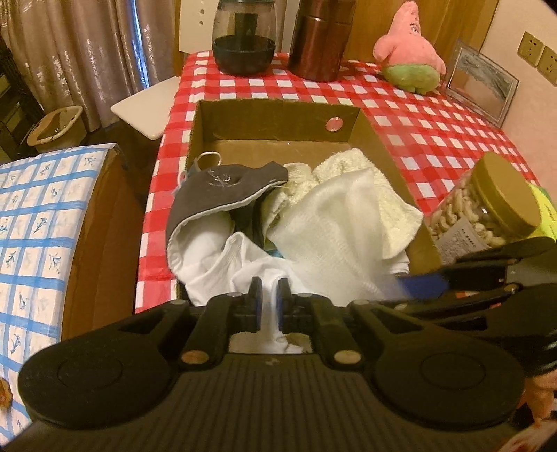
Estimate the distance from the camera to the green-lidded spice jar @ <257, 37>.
Can't see any green-lidded spice jar
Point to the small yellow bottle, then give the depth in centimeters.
No small yellow bottle in this image
What is the true 3D distance from the point at <466, 79> to the point at <79, 249>?
109.0 cm
